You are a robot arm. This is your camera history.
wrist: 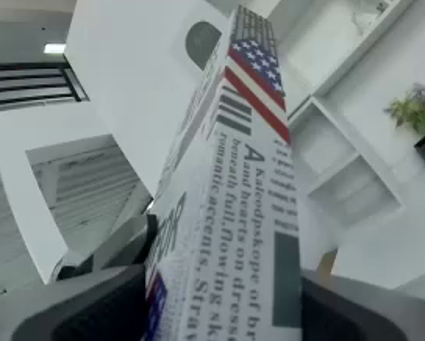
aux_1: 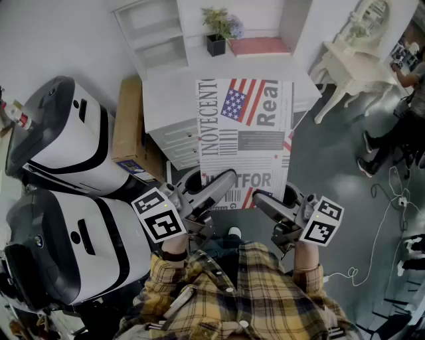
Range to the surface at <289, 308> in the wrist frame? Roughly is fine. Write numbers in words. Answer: Seven centimetres
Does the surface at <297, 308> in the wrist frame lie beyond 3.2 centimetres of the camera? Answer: Yep
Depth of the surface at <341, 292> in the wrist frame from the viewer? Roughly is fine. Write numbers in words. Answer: Seven centimetres
